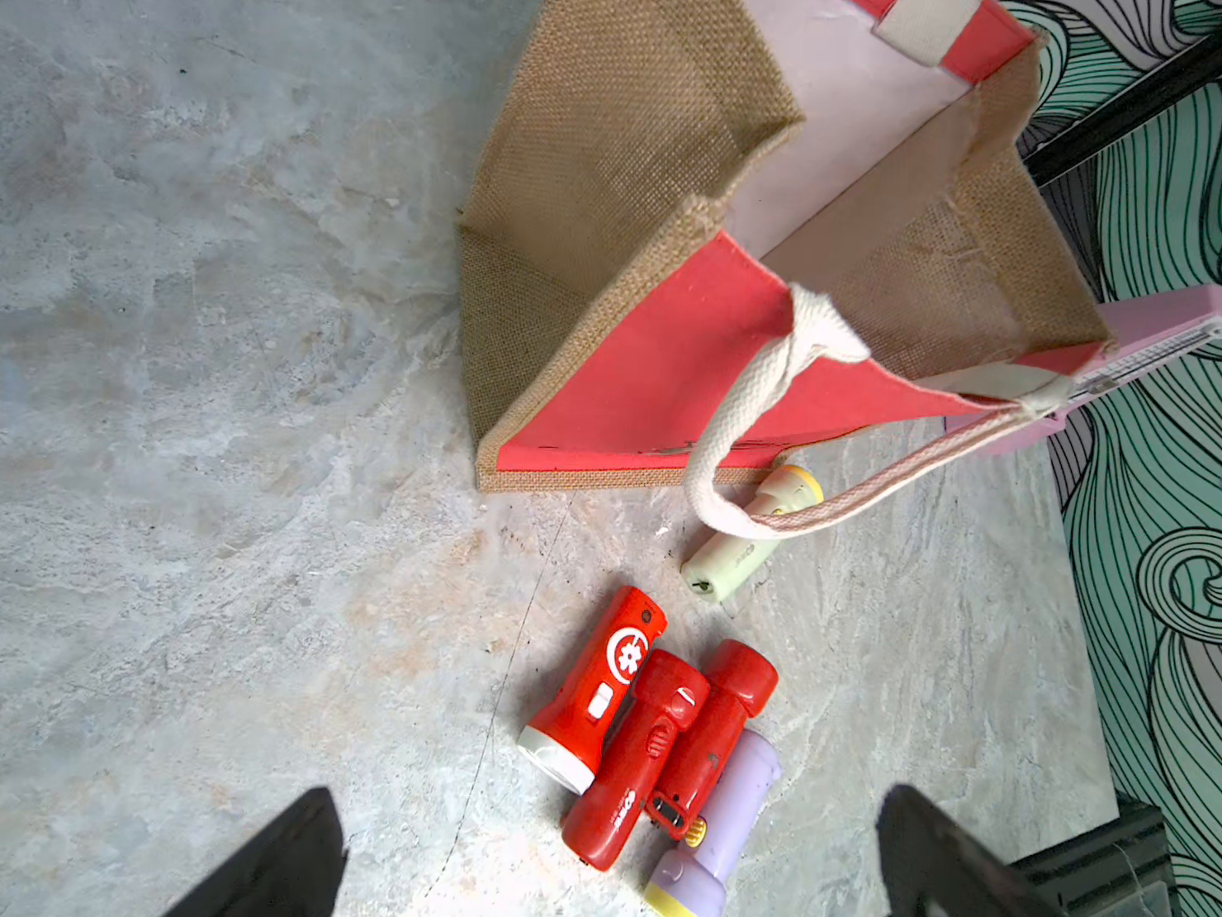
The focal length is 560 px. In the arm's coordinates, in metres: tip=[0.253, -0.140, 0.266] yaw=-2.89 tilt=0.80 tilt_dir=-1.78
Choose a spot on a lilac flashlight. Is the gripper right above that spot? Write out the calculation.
Lilac flashlight: at (686, 890)
Where the gripper would land: (423, 683)
Error right in the image: about 0.153 m
Error up in the image: about -0.114 m
Image right, in the arm's axes = (cos(yaw), sin(yaw)) = (cos(-2.89), sin(-2.89)) = (-0.969, -0.249)
Image up, in the arm's axes = (-sin(yaw), cos(yaw)) = (0.249, -0.969)
Move = error right * image right + error up * image up = 0.153 * (-0.969, -0.249) + (-0.114) * (0.249, -0.969) = (-0.177, 0.072) m
New position = tip + move = (0.253, -0.140) + (-0.177, 0.072) = (0.076, -0.068) m
Distance to move = sqrt((-0.177)^2 + 0.072^2) = 0.191 m
Lined up (within 0.02 m)? 0.191 >= 0.02, so no
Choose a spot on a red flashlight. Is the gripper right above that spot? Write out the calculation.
Red flashlight: at (670, 688)
Where the gripper would land: (423, 683)
Error right in the image: about 0.143 m
Error up in the image: about -0.007 m
Image right, in the arm's axes = (cos(yaw), sin(yaw)) = (cos(-2.89), sin(-2.89)) = (-0.969, -0.249)
Image up, in the arm's axes = (-sin(yaw), cos(yaw)) = (0.249, -0.969)
Move = error right * image right + error up * image up = 0.143 * (-0.969, -0.249) + (-0.007) * (0.249, -0.969) = (-0.140, -0.029) m
New position = tip + move = (0.253, -0.140) + (-0.140, -0.029) = (0.113, -0.169) m
Distance to move = sqrt((-0.140)^2 + (-0.029)^2) = 0.143 m
Lined up (within 0.02 m)? 0.143 >= 0.02, so no
